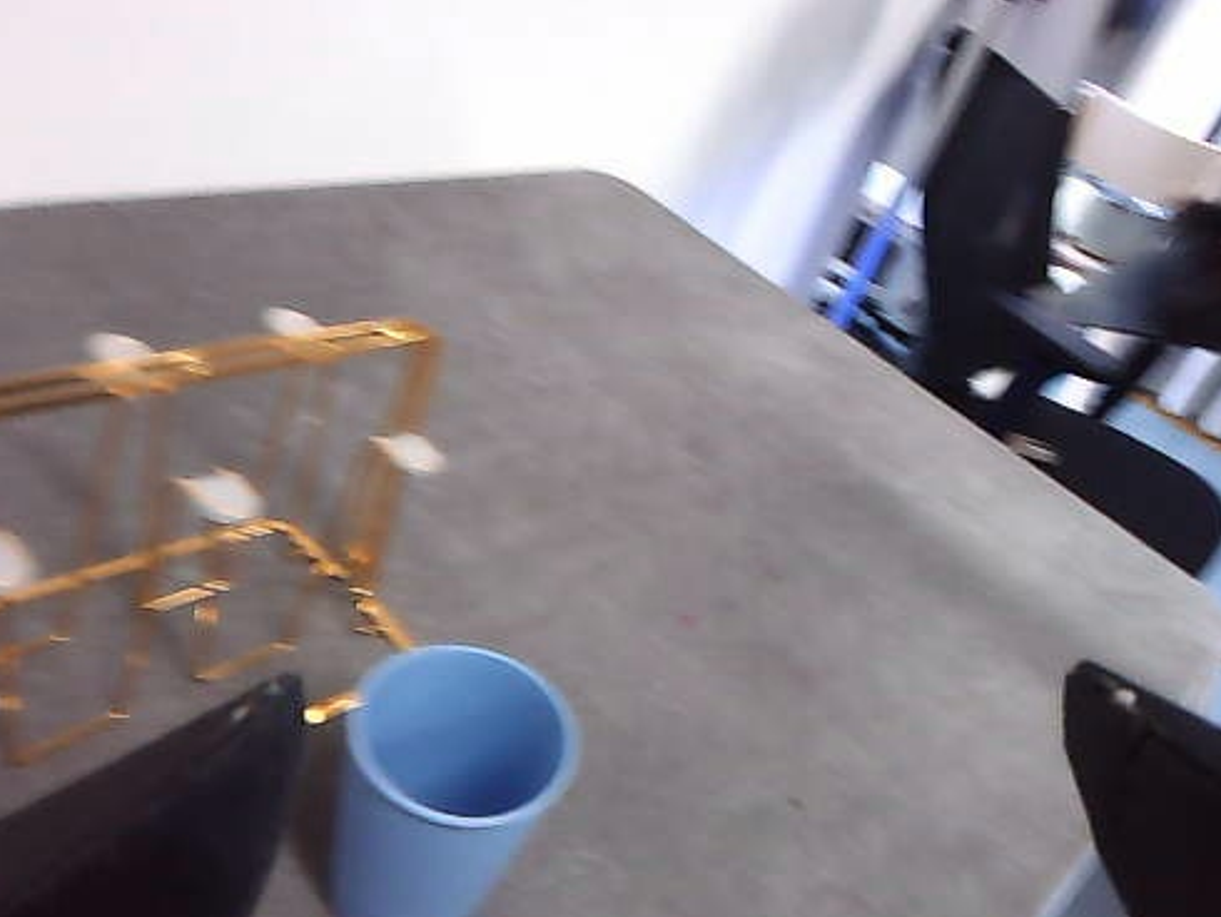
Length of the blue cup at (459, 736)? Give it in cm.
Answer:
close to 11.8cm
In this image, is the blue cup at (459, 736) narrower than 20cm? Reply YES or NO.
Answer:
YES
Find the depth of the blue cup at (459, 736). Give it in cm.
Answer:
Looks like 46.5cm.
